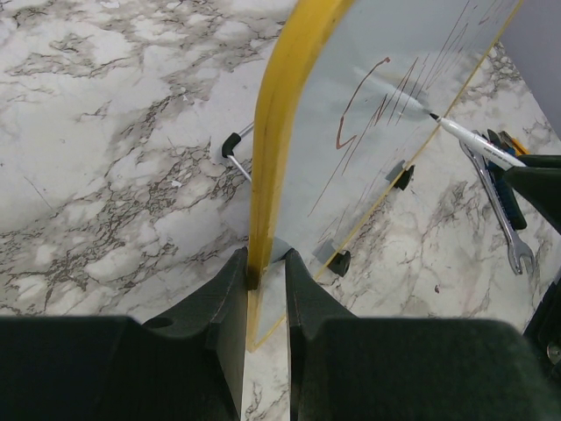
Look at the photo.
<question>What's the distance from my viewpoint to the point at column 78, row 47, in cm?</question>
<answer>29.7 cm</answer>
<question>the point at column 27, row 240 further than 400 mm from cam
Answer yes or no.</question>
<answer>no</answer>
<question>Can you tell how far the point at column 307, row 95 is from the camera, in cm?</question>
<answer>6.9 cm</answer>
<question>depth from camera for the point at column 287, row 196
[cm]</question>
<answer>9.9 cm</answer>
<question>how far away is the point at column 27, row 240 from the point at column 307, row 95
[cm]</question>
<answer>26.7 cm</answer>
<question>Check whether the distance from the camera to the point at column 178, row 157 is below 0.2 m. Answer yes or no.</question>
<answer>no</answer>
